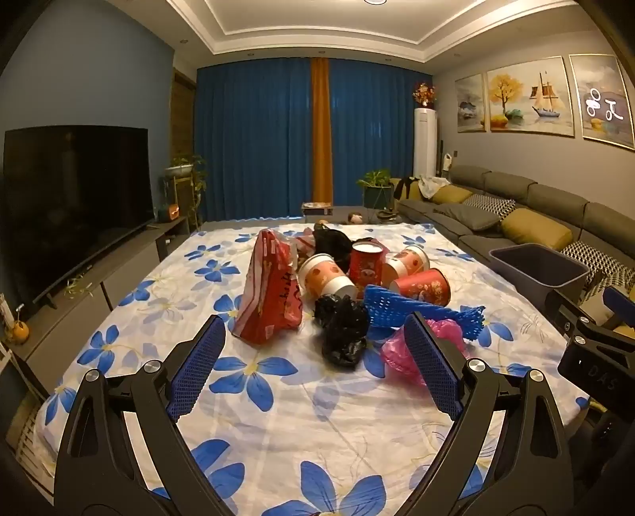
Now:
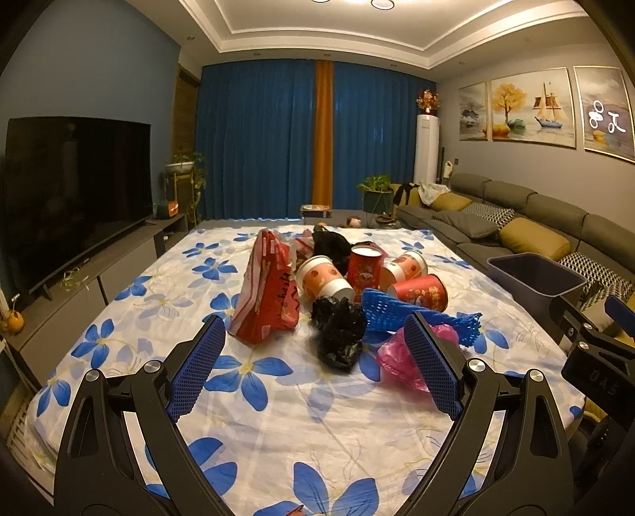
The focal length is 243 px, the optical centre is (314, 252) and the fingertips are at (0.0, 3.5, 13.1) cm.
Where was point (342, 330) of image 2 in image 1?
[345, 328]
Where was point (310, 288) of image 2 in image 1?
[313, 286]
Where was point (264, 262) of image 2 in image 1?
[266, 263]
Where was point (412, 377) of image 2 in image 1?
[417, 372]
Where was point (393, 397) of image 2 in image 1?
[399, 393]
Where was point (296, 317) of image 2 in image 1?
[299, 316]
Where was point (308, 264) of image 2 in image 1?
[310, 263]
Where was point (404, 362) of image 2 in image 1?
[409, 358]
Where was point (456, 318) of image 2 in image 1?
[459, 312]
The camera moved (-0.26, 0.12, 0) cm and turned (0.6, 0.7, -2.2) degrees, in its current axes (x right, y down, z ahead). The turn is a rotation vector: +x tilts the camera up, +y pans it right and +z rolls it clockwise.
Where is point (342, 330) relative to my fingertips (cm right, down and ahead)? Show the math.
In image 1: (345, 328)
Lens distortion: small
Without the rotation = (345, 328) rotated by (-0.6, -0.7, 2.2) degrees = (339, 332)
Disparity in x = 339 − 342 = -3 px, too small to triangulate
Depth by eye ≈ 27.2 cm
Right of the camera ≈ 3.2 cm
Down from the camera ≈ 9.1 cm
From the fingertips = (right, down, depth) − fingertips = (3.2, 9.1, 27.2) − (0.0, 3.5, 13.1) = (3.2, 5.6, 14.1) cm
Would closing now pinch that exact spot? no
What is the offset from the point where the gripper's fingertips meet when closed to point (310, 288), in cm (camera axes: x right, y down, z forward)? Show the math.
In image 1: (313, 286)
Lens distortion: small
Without the rotation = (313, 286) rotated by (-0.6, -0.7, 2.2) degrees = (309, 288)
Disparity in x = 309 − 310 = -1 px, too small to triangulate
Depth by eye ≈ 37.7 cm
Right of the camera = (x − centre x) × depth ÷ focal length = (310 − 314) × 37.7 ÷ 243 = -0.6 cm
Down from the camera = (y − centre y) × depth ÷ focal length = (288 − 252) × 37.7 ÷ 243 = 5.6 cm
From the fingertips = (right, down, depth) − fingertips = (-0.6, 5.6, 37.7) − (0.0, 3.5, 13.1) = (-0.6, 2.1, 24.6) cm
Would closing now pinch that exact spot? no
